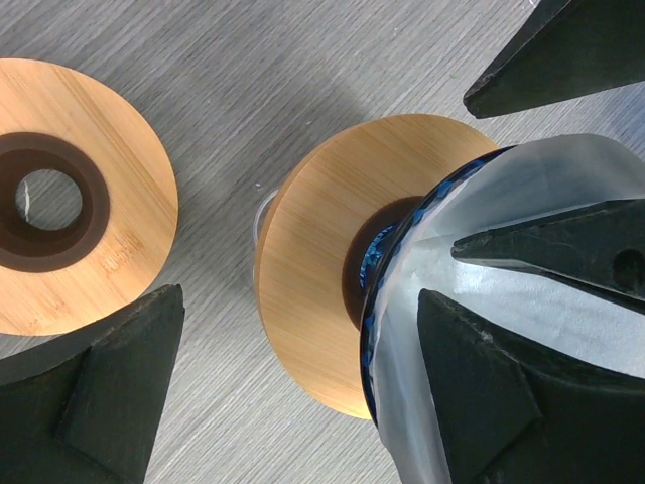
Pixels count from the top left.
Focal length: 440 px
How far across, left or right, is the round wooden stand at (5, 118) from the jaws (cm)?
left 12.2 cm
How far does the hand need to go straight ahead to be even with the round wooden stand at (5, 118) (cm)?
about 7.3 cm
